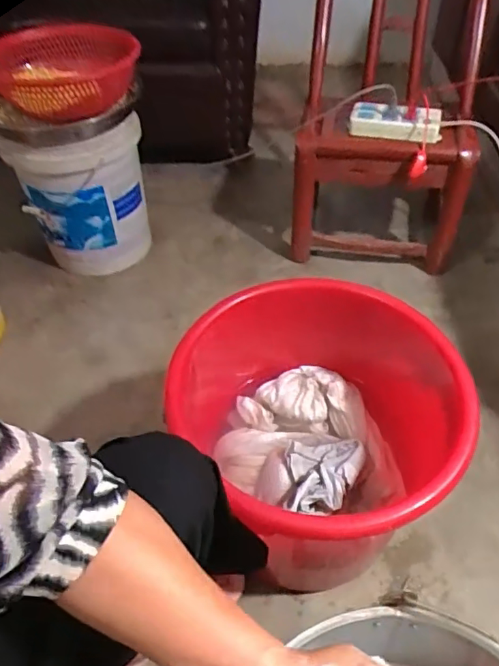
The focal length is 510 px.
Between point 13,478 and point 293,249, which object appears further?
point 293,249

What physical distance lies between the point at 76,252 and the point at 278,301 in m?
0.628

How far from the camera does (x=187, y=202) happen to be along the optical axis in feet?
4.771

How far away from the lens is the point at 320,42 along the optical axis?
130.5 cm

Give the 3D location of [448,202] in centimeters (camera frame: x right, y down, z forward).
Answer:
(42.7, -27.9, 110.9)

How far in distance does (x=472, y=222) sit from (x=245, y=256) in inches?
25.89

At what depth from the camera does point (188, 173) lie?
4.913 ft

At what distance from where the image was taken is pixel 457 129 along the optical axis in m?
1.116

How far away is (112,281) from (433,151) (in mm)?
755

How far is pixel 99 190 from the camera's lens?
3.553 ft

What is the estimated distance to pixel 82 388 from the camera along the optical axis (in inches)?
41.78

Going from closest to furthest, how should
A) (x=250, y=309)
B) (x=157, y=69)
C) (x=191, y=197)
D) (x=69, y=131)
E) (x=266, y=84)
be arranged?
(x=250, y=309), (x=69, y=131), (x=157, y=69), (x=191, y=197), (x=266, y=84)

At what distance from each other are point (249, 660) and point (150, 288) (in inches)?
37.64

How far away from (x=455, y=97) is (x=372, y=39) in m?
0.477

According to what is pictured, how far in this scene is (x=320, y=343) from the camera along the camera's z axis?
0.798m

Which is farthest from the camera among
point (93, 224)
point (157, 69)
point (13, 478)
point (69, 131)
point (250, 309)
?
point (157, 69)

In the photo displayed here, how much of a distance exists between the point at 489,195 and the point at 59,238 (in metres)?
1.122

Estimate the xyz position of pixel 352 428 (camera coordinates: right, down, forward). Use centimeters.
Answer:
(14.9, 13.8, 73.4)

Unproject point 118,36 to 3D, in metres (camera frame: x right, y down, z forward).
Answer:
(-0.247, -0.562, 1.028)

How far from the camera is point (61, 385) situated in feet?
3.533

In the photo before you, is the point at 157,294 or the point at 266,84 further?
the point at 266,84

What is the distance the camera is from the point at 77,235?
1134 millimetres

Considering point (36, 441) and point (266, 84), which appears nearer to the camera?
point (36, 441)
